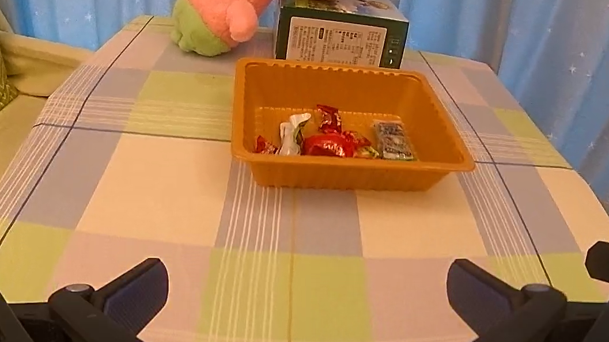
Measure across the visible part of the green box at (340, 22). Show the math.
Real size: about 20.6 cm
Edges: (277, 17), (408, 28)
Size in the image = sqrt((408 - 277)^2 + (28 - 17)^2) = 131 px
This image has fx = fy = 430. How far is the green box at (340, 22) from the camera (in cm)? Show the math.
Distance = focal length * real size / size in the image = 430 * 20.6 / 131 = 67.6 cm
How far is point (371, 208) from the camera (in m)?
0.48
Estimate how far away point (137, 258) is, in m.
0.38
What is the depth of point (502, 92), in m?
0.80
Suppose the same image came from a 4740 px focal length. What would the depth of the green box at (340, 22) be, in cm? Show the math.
Distance = focal length * real size / size in the image = 4740 * 20.6 / 131 = 745.4 cm
